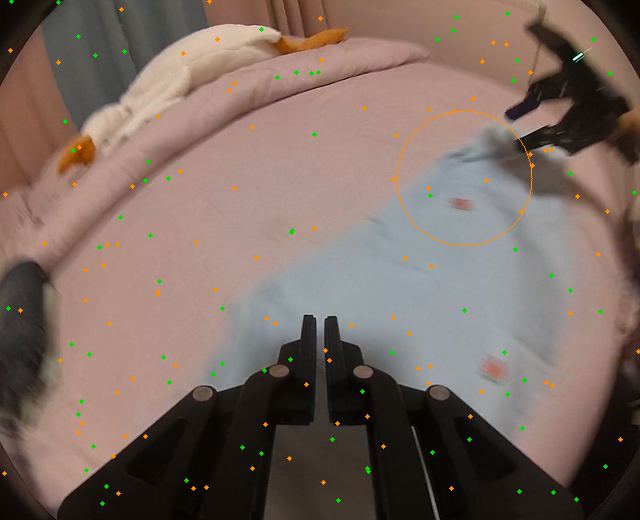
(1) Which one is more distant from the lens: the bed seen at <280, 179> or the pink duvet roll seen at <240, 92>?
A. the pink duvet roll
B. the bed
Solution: A.
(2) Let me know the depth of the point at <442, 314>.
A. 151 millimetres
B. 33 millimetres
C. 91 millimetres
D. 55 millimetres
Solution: A.
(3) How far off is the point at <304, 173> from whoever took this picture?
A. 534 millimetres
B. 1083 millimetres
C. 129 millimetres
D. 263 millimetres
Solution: D.
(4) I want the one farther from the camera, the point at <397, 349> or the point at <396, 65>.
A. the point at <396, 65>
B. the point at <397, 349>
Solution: A.
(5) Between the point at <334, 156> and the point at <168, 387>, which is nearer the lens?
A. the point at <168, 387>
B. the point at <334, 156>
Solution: A.
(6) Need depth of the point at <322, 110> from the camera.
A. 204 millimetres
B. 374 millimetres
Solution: B.
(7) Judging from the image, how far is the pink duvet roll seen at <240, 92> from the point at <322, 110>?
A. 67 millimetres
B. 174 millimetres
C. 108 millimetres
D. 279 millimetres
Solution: B.
